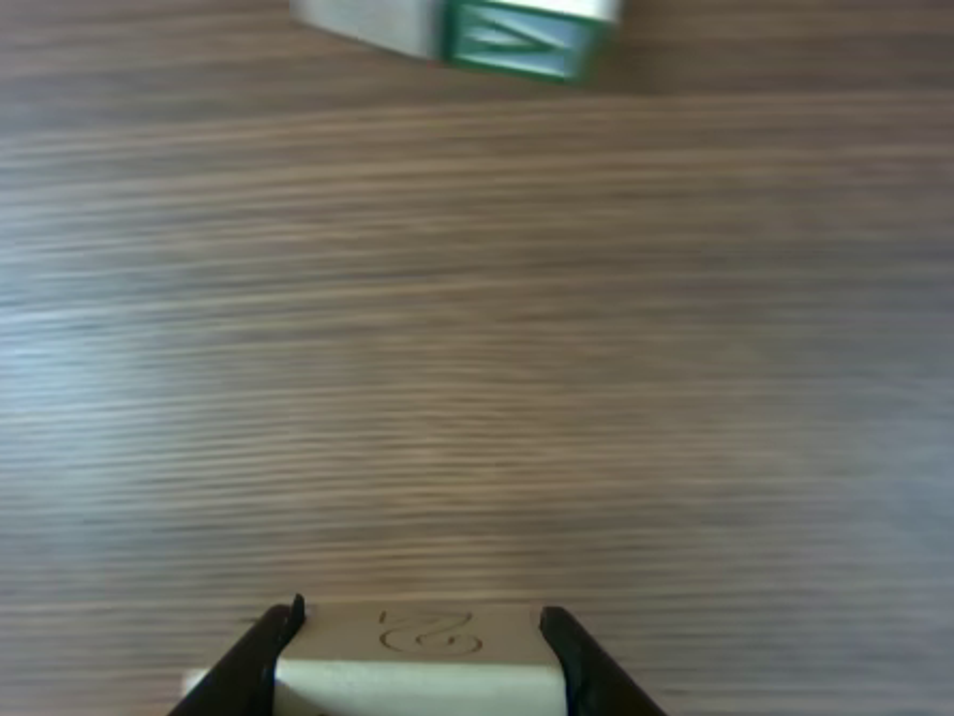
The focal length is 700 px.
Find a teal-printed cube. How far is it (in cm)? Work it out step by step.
Location: (534, 39)
Endpoints: (444, 40), (601, 40)
Size in pixels = 601 - 444 = 157 px
Physical size: about 3.4 cm
Depth = focal length * physical size / size in pixels = 700 * 3.4 / 157 = 15.2 cm
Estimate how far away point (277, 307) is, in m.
0.166
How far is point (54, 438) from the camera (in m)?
0.167
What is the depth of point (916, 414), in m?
0.163
